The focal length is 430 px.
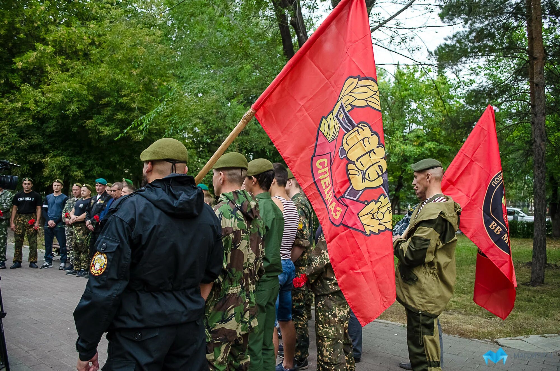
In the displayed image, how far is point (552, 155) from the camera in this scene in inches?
628

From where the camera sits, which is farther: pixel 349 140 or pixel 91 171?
pixel 91 171

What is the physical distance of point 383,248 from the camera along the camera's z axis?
307 cm

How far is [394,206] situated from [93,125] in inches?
1108

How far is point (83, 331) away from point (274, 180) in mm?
2713

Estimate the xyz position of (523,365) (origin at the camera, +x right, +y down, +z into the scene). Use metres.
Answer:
(2.88, 2.13, 5.09)

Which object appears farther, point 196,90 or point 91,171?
point 91,171

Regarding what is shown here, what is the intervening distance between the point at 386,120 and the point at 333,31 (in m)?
11.8

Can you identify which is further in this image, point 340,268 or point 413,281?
point 413,281

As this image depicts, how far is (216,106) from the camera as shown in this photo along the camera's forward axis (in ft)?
41.0

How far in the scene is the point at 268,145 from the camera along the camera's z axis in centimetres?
1759

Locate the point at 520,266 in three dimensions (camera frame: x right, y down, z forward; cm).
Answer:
(765, 257, 1370)

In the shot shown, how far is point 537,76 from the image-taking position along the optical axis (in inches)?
419

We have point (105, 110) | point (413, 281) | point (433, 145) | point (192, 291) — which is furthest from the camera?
point (433, 145)

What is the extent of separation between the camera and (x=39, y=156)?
19812 millimetres

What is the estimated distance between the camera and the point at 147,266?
2484mm

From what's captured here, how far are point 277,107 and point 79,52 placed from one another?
21.2 m

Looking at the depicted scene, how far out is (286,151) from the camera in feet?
11.1

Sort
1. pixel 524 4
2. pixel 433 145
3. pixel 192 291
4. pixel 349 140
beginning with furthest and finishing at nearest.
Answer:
pixel 433 145 → pixel 524 4 → pixel 349 140 → pixel 192 291

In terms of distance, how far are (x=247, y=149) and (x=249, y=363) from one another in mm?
17313

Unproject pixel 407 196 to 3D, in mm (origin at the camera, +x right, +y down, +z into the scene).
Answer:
(12075, 1087, 40844)

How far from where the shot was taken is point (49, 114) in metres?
19.9

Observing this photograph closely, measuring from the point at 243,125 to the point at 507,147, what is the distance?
14410 millimetres
